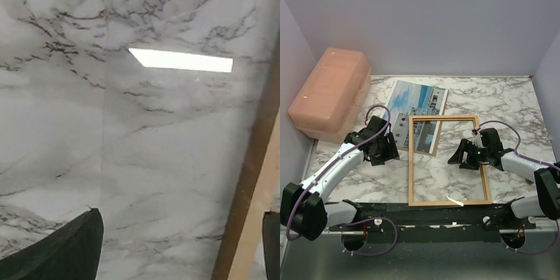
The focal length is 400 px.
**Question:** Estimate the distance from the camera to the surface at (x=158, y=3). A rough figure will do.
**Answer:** 8 inches.

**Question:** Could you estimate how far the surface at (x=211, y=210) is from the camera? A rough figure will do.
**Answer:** 10 inches.

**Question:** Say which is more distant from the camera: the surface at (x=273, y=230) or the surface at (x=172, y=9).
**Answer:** The surface at (x=172, y=9).

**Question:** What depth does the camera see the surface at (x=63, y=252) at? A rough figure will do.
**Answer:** 4 inches.

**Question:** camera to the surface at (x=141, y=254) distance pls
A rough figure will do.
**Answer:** 11 inches.

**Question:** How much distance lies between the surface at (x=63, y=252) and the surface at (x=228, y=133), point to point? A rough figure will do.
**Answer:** 6 inches.

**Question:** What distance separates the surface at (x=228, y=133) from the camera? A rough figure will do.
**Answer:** 9 inches.

